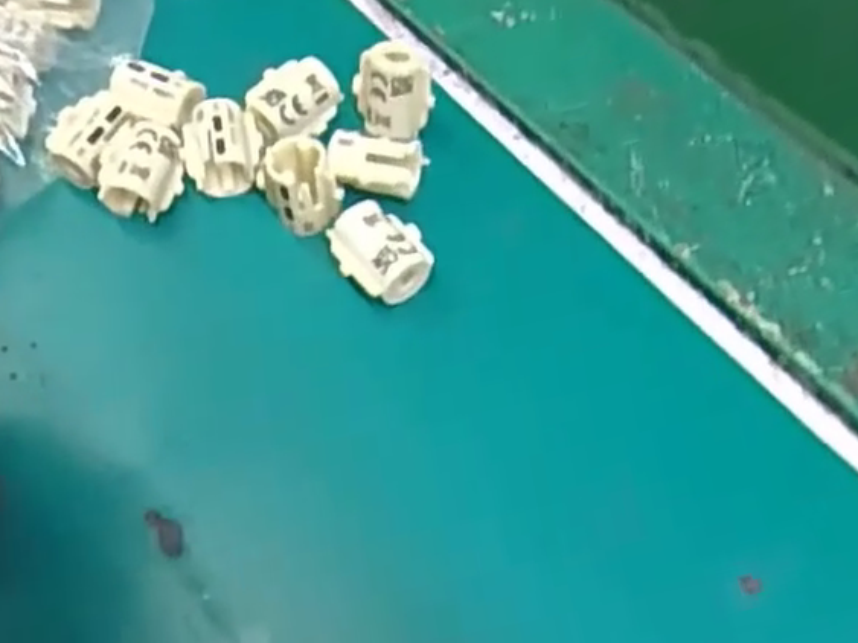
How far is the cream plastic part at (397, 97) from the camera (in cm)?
25.7
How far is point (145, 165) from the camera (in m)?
0.25
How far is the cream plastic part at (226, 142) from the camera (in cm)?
26.0
